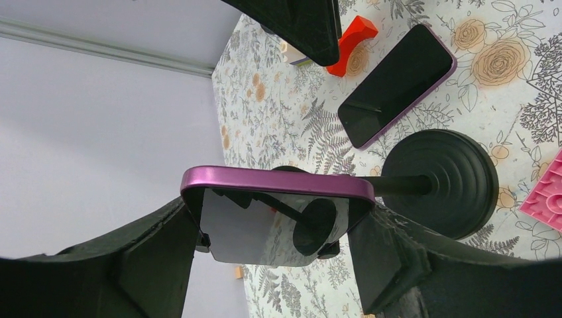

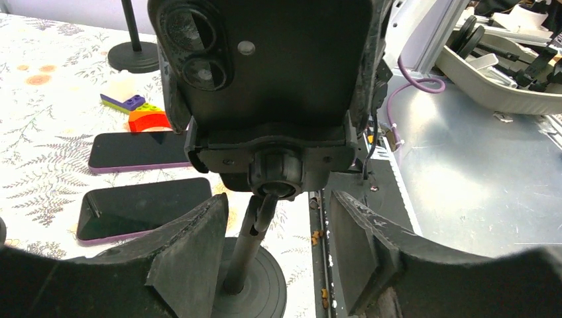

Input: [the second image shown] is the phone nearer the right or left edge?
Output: Left.
